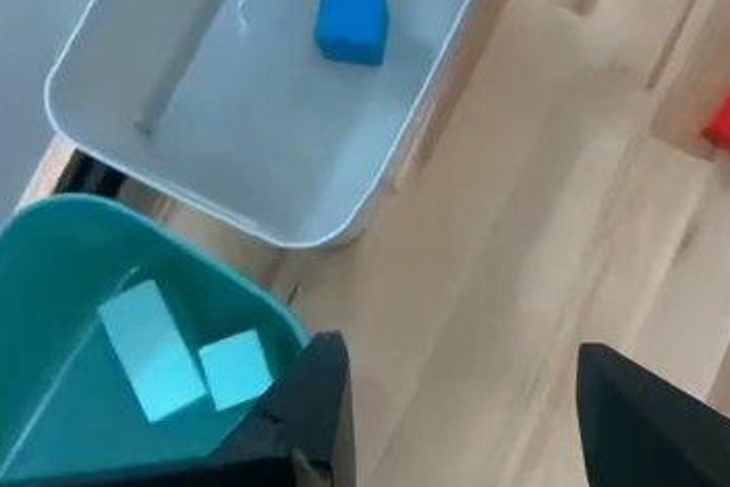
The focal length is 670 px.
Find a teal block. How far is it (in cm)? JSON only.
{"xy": [146, 336], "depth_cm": 30.9}
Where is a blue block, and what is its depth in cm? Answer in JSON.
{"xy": [349, 27], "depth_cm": 32.3}
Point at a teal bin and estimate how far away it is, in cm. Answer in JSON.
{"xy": [7, 407], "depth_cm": 31.9}
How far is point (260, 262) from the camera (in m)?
0.343
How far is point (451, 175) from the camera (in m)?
0.347
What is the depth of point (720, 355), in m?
0.336
